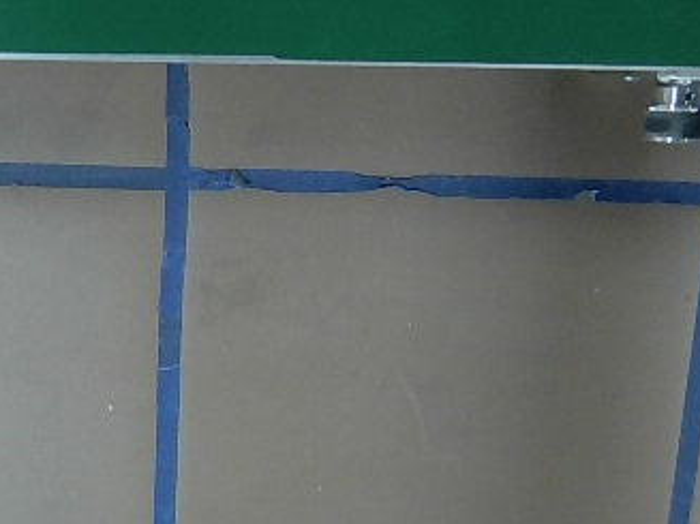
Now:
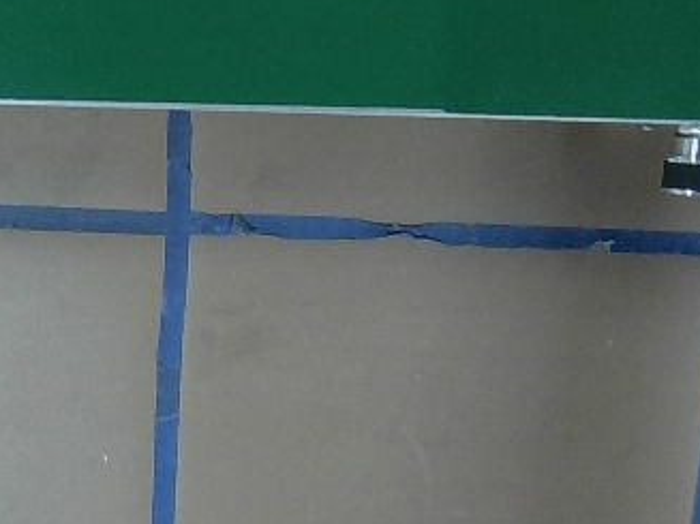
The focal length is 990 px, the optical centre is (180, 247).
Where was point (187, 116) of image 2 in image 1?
[185, 72]
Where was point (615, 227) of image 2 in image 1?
[599, 177]
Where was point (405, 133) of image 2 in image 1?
[396, 88]
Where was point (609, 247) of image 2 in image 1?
[593, 196]
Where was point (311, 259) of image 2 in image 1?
[306, 212]
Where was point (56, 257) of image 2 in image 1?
[60, 213]
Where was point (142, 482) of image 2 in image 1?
[145, 430]
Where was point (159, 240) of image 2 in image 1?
[159, 195]
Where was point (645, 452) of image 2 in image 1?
[631, 396]
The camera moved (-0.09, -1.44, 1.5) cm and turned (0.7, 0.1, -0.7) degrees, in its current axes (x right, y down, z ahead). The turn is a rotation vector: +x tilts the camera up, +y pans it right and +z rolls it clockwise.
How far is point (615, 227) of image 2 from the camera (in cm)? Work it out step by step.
In image 1: (599, 177)
Lens distortion: small
With the camera's turn undone = (599, 177) rotated by (-0.7, -0.1, 0.7) degrees = (597, 194)
Disparity in y = 194 - 227 = -33 px
Pixels from centre = 194 - 247 = -53 px
Depth = (focal length * move down - pixels from centre * move ahead) / disparity = (990 * (-1.44) - (-53) * 1.5) / (-33) = (-1425.6 - (-79.5)) / (-33) = -1346.1 / (-33) = 40.8 cm
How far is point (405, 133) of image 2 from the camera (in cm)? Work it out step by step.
In image 1: (396, 88)
Lens distortion: small
With the camera's turn undone = (396, 88) rotated by (-0.7, -0.1, 0.7) degrees = (396, 103)
Disparity in y = 103 - 133 = -30 px
Pixels from centre = 103 - 247 = -144 px
Depth = (focal length * move down - pixels from centre * move ahead) / disparity = (990 * (-1.44) - (-144) * 1.5) / (-30) = (-1425.6 - (-216)) / (-30) = -1209.6 / (-30) = 40.3 cm
